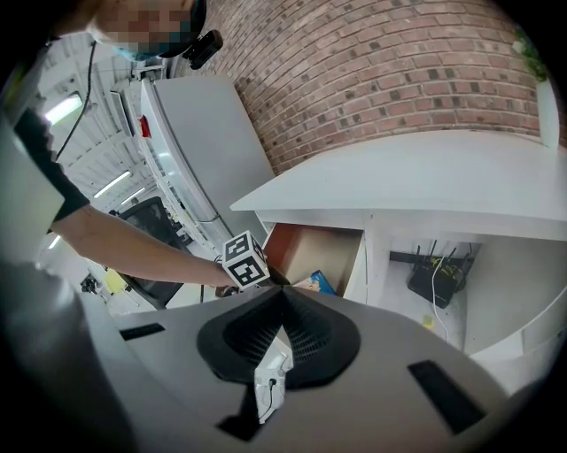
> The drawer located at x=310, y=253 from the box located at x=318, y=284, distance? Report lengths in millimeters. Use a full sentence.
Going straight from the drawer located at x=310, y=253 to the box located at x=318, y=284 covers 118 mm.
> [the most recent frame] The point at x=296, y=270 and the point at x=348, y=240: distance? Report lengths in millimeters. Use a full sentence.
Going straight from the point at x=296, y=270 to the point at x=348, y=240 covers 189 mm.
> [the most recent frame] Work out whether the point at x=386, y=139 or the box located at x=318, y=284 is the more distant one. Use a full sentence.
Comparing the point at x=386, y=139 with the box located at x=318, y=284, the object at greater depth is the point at x=386, y=139.
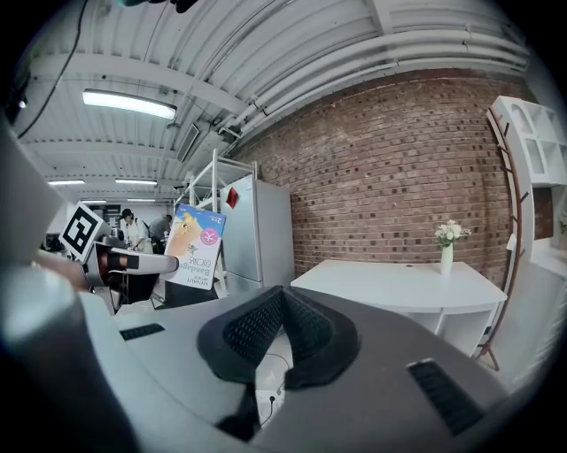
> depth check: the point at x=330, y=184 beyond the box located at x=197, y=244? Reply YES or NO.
YES
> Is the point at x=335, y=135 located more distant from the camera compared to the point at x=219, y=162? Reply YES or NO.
NO
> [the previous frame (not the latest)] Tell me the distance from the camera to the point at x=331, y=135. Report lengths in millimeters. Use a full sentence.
The point at x=331, y=135 has a depth from the camera of 599 mm.
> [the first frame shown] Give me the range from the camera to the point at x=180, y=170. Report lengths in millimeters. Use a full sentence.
The z-distance from the camera to the point at x=180, y=170 is 508 mm.
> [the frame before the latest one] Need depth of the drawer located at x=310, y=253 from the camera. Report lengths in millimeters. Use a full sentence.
In camera coordinates, the drawer located at x=310, y=253 has a depth of 422 mm.
